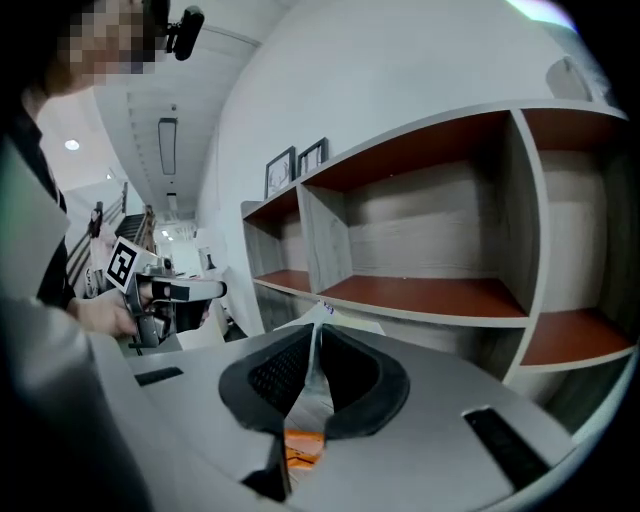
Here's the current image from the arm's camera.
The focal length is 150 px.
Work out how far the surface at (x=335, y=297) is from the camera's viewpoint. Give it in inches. 9.6 inches
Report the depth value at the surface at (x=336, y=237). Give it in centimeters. 31.9 centimeters
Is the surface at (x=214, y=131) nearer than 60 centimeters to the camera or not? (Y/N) N
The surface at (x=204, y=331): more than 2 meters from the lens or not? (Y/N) N
